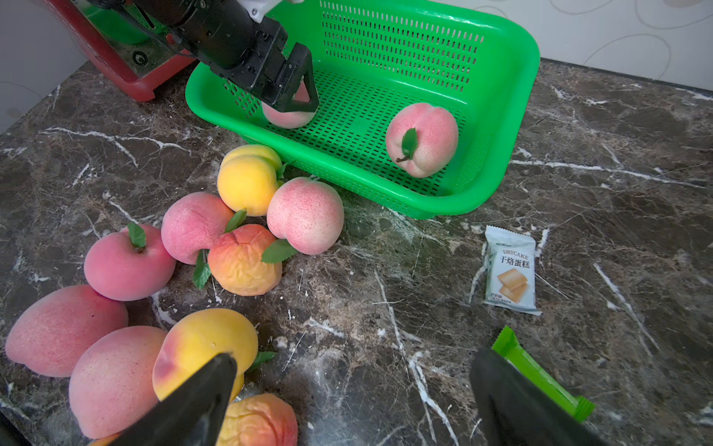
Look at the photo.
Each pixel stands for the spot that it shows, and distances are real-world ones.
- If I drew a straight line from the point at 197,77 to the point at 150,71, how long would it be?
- Approximately 7.4 inches.
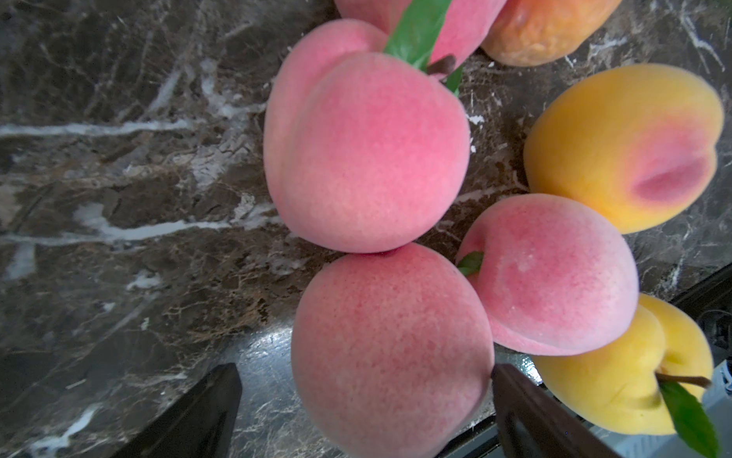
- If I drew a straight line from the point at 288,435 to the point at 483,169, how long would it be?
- Approximately 7.5 inches.
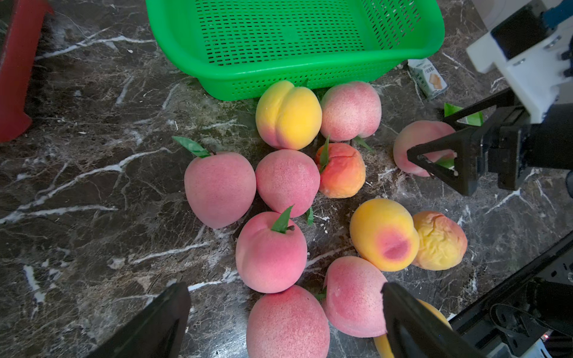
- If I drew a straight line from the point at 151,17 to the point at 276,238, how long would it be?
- Approximately 9.0 inches.
